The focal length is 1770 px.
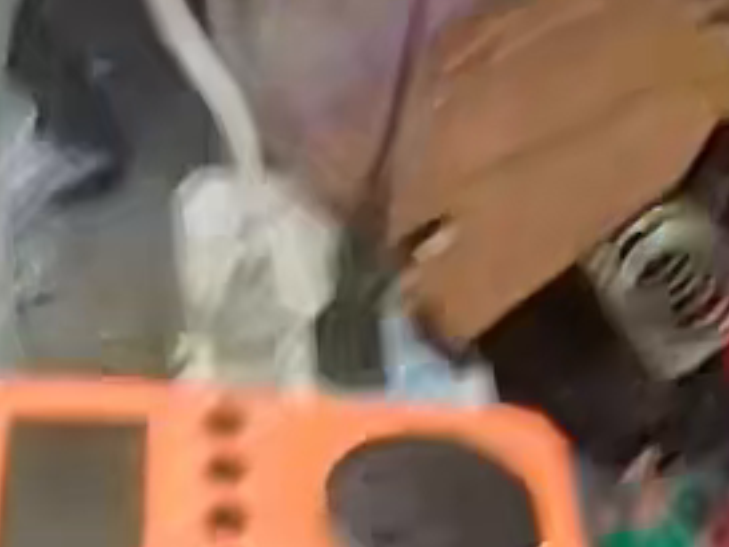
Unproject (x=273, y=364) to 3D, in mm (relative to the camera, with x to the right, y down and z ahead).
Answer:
(-22, 22, 423)

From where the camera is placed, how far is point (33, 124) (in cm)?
48.6

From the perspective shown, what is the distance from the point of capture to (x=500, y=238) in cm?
42.7

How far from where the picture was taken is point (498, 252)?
427mm

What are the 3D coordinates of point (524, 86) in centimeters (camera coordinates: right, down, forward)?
(3.9, -4.6, 44.2)

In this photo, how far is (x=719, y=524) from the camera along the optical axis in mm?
418

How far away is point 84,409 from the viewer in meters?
0.353

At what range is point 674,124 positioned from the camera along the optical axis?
42.4cm

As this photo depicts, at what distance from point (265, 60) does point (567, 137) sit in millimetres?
89

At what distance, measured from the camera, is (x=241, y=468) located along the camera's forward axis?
13.51 inches

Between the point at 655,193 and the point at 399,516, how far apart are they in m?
0.119

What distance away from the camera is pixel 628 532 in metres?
0.399

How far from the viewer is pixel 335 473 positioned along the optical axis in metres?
0.346

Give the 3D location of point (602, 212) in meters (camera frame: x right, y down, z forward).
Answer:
(0.055, -0.014, 0.421)
